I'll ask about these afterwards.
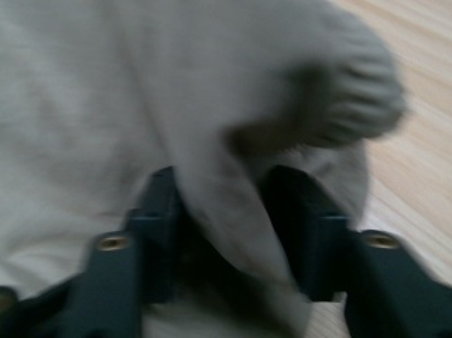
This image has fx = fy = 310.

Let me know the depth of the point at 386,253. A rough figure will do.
66 mm.
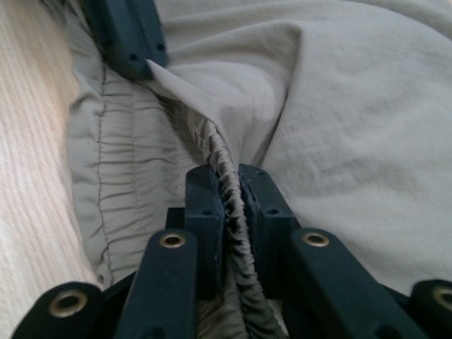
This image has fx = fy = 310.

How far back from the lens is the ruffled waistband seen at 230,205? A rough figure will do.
91 mm.
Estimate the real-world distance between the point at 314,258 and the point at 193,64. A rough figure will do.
124 mm.
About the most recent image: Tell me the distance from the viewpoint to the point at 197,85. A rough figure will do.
136 mm.
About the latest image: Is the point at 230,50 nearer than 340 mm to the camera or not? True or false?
True.
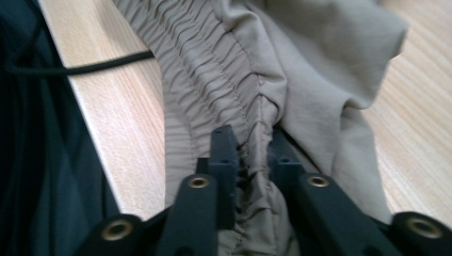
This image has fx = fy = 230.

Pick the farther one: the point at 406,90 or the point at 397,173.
The point at 406,90.
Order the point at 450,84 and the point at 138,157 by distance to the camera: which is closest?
The point at 138,157.
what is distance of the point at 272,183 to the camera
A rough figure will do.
80 mm.
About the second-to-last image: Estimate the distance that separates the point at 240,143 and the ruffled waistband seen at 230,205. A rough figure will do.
49 mm.
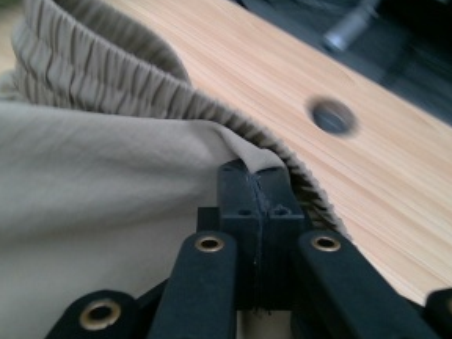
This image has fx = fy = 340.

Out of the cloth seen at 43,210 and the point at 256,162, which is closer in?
The point at 256,162.
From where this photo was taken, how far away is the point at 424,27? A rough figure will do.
1827 mm.
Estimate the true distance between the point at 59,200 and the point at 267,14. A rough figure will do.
1710 mm.
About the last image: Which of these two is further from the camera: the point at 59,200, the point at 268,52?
The point at 268,52.
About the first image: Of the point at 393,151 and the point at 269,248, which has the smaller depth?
The point at 269,248.
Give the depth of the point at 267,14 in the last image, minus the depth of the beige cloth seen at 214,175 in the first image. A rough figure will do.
1570 mm.
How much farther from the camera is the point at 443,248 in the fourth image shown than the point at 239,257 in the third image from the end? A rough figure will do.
185 mm.
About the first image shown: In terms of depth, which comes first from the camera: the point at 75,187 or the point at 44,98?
The point at 75,187.
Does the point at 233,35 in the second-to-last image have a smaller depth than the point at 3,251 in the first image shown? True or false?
False.
